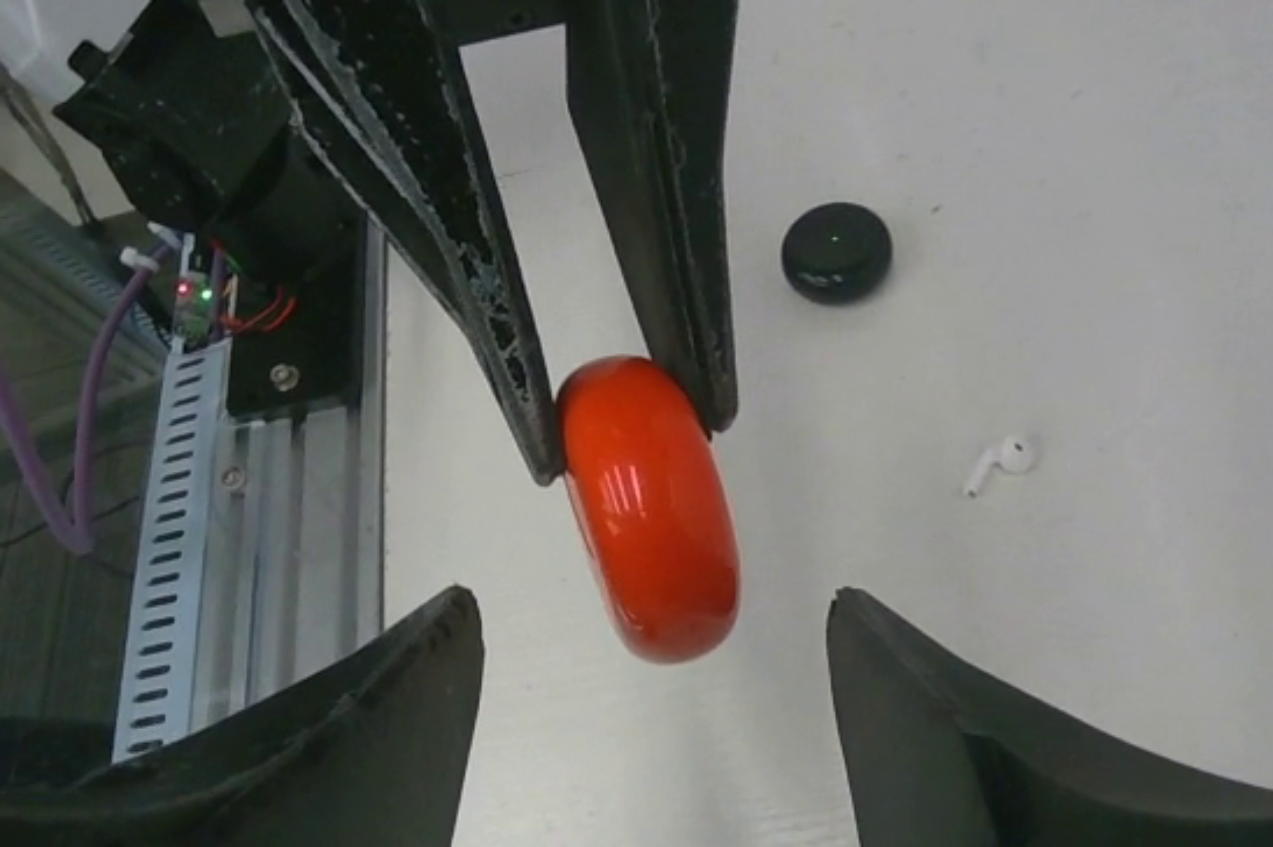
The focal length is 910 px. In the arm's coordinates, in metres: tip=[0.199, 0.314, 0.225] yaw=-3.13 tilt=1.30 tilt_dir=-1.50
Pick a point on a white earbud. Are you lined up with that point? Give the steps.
White earbud: at (1011, 457)
Spot straight below the gripper: (655, 606)
Gap right in the picture ≈ 0.100 m
Gap up in the picture ≈ 0.116 m
Picture right, in the arm's axes = (cos(yaw), sin(yaw)) = (cos(-3.13), sin(-3.13)) = (-1.000, -0.012)
Picture up, in the arm's axes = (-sin(yaw), cos(yaw)) = (0.012, -1.000)
Move = gap right · picture right + gap up · picture up = 0.100 · (-1.000, -0.012) + 0.116 · (0.012, -1.000) = (-0.099, -0.117) m
Goal = tip + move = (0.199, 0.314) + (-0.099, -0.117) = (0.100, 0.197) m
Distance to move = √((-0.099)² + (-0.117)²) = 0.153 m
Lined up (within 0.02 m)? 0.153 ≥ 0.02, so no
